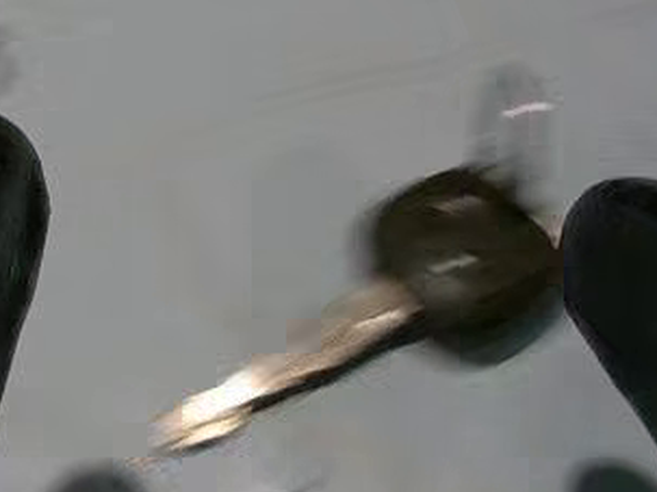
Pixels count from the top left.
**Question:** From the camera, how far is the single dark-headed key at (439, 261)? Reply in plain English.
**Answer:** 16.2 centimeters.

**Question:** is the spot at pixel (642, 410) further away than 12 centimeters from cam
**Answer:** No.

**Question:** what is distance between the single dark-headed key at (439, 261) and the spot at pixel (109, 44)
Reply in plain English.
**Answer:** About 11.1 centimeters, straight-line.

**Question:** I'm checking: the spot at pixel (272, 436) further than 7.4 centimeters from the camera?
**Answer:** Yes.

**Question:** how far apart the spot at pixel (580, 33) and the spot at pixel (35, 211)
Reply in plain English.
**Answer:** About 16.5 centimeters apart.

